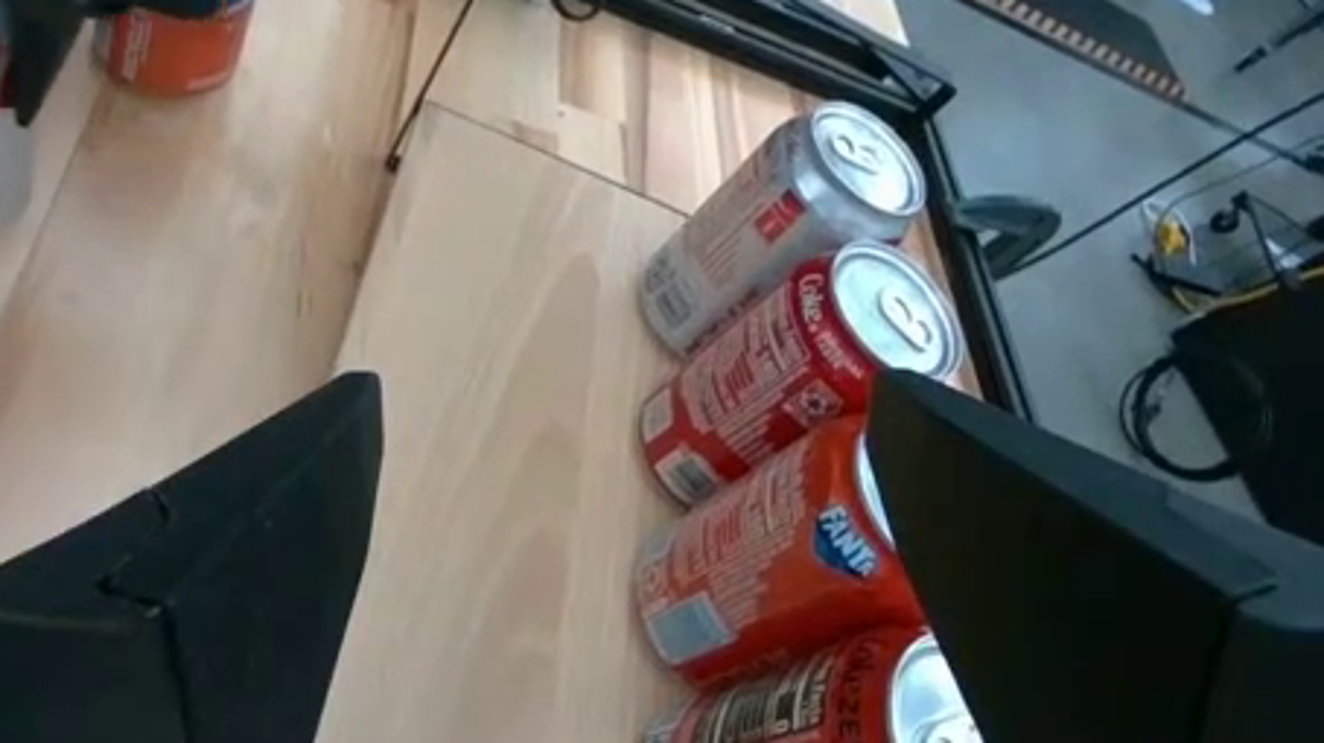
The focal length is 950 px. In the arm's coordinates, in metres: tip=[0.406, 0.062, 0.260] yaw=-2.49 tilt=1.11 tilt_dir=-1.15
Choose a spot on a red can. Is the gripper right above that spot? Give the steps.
Red can: at (855, 319)
Where the gripper would land: below the image
Offset right in the image ≈ 0.146 m
Offset up in the image ≈ 0.122 m
Image right, in the arm's axes = (cos(yaw), sin(yaw)) = (cos(-2.49), sin(-2.49)) = (-0.795, -0.606)
Image up, in the arm's axes = (-sin(yaw), cos(yaw)) = (0.606, -0.795)
Move = offset right · image right + offset up · image up = 0.146 · (-0.795, -0.606) + 0.122 · (0.606, -0.795) = (-0.042, -0.185) m
Target = tip + move = (0.406, 0.062) + (-0.042, -0.185) = (0.364, -0.123) m
Length of the move = √((-0.042)² + (-0.185)²) = 0.190 m
Lined up (within 0.02 m)? 0.190 ≥ 0.02, so no
